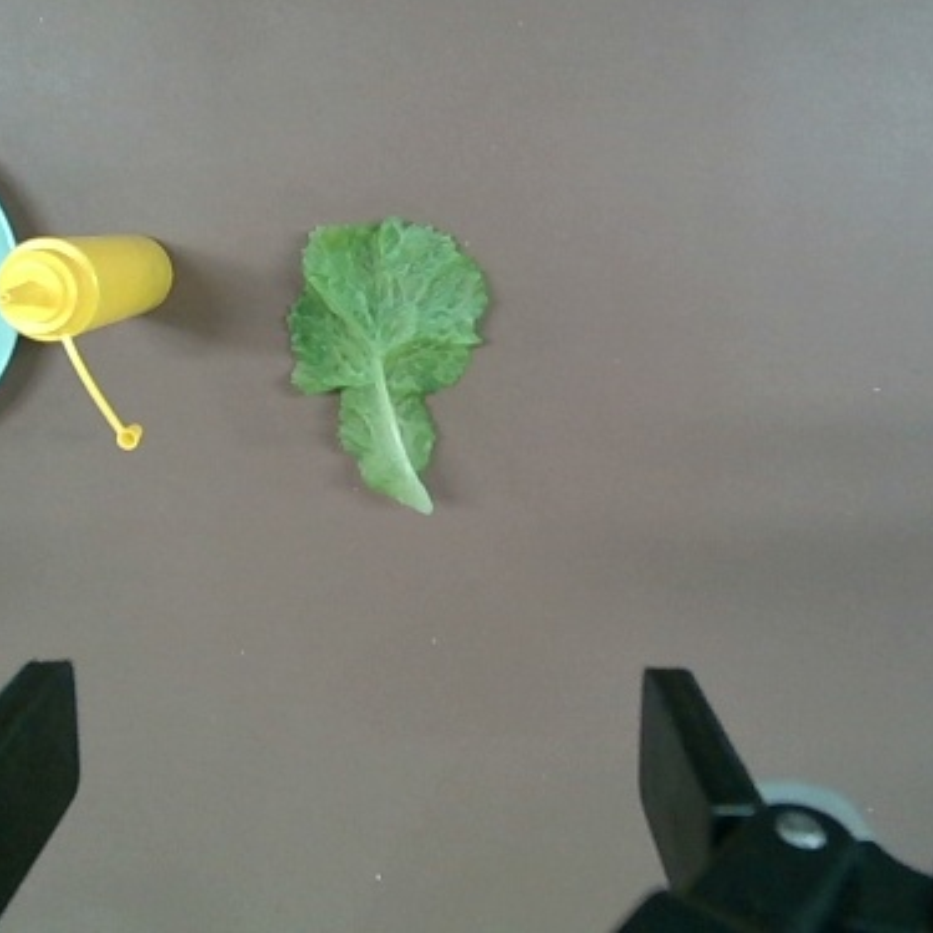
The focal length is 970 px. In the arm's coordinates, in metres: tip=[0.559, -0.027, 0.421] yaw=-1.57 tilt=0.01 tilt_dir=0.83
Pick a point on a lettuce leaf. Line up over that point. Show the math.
Lettuce leaf: at (386, 337)
Where the gripper would land: (411, 365)
Error right in the picture: about -0.014 m
Error up in the picture: about 0.017 m
Picture right, in the arm's axes = (cos(yaw), sin(yaw)) = (cos(-1.57), sin(-1.57)) = (0.001, -1.000)
Picture up, in the arm's axes = (-sin(yaw), cos(yaw)) = (1.000, 0.001)
Move = error right * picture right + error up * picture up = -0.014 * (0.001, -1.000) + 0.017 * (1.000, 0.001) = (0.017, 0.014) m
Goal = tip + move = (0.559, -0.027) + (0.017, 0.014) = (0.576, -0.013) m
Distance to move = sqrt(0.017^2 + 0.014^2) = 0.022 m
Already lined up (within 0.02 m)? 0.022 >= 0.02, so no
